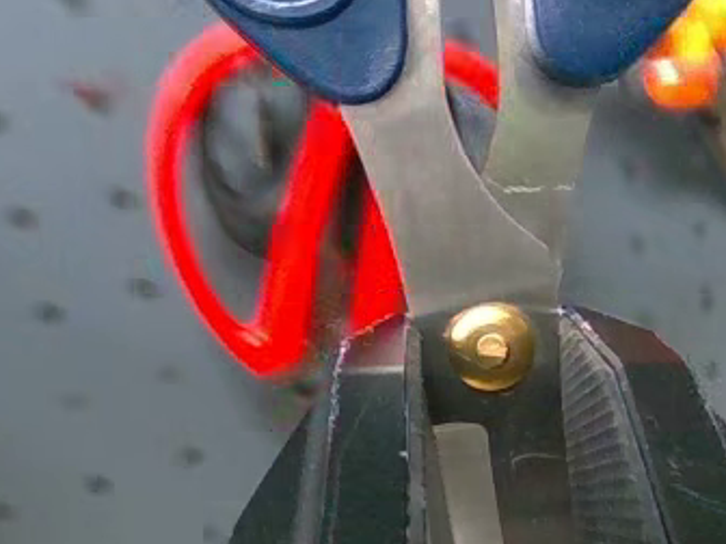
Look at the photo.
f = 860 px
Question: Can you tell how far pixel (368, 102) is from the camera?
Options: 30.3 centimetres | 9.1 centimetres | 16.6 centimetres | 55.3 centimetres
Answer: 9.1 centimetres

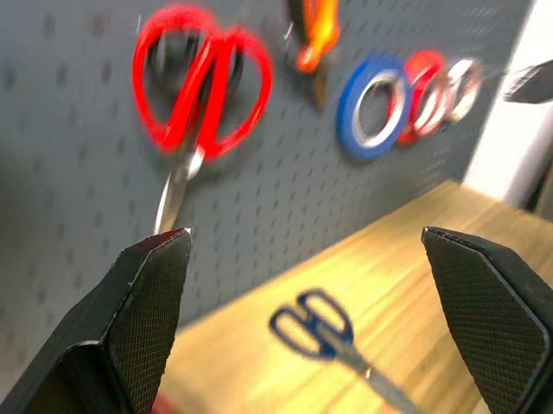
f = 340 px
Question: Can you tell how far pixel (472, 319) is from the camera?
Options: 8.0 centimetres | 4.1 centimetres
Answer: 8.0 centimetres

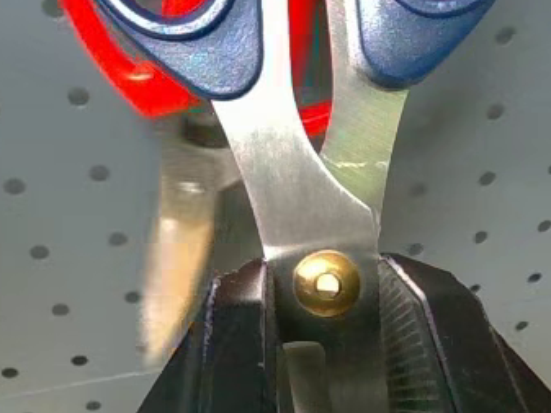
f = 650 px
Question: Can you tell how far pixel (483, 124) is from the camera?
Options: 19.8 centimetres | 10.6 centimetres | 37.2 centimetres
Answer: 19.8 centimetres

